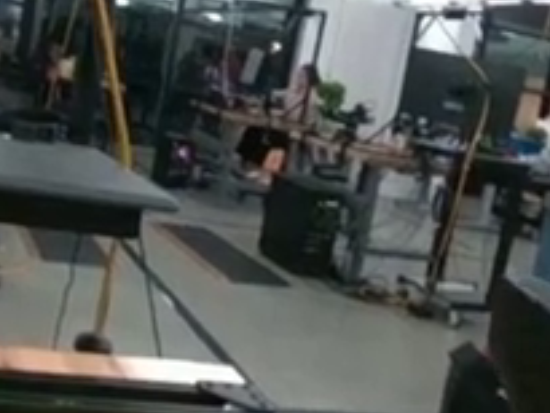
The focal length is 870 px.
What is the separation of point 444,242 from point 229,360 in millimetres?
1649

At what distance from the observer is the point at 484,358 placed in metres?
2.837

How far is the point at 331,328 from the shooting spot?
12.541ft

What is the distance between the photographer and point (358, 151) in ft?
14.934

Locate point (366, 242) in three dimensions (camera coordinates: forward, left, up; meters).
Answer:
(4.584, -0.449, -0.180)

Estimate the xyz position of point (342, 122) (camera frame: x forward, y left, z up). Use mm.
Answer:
(4777, -346, 459)

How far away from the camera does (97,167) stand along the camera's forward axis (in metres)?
1.251

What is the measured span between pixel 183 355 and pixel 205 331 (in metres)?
0.270

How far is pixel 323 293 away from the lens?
4.406 meters

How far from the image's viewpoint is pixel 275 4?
4986 millimetres

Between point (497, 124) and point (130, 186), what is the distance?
3.549 metres

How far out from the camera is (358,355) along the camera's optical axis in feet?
11.715

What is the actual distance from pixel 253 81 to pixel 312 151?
555mm

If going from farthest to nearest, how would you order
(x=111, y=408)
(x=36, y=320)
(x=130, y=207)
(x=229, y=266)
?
(x=229, y=266)
(x=36, y=320)
(x=130, y=207)
(x=111, y=408)

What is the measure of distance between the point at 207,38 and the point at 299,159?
35.36 inches

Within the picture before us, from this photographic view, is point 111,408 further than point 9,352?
No

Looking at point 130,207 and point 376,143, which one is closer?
point 130,207

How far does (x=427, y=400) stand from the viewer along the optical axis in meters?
3.242

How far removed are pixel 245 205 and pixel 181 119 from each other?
652 mm

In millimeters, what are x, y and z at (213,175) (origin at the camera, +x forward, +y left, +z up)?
(5200, 379, 186)

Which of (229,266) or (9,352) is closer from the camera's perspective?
(9,352)

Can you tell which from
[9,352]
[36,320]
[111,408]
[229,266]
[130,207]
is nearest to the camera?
[111,408]

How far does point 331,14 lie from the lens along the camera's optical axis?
5.006 meters
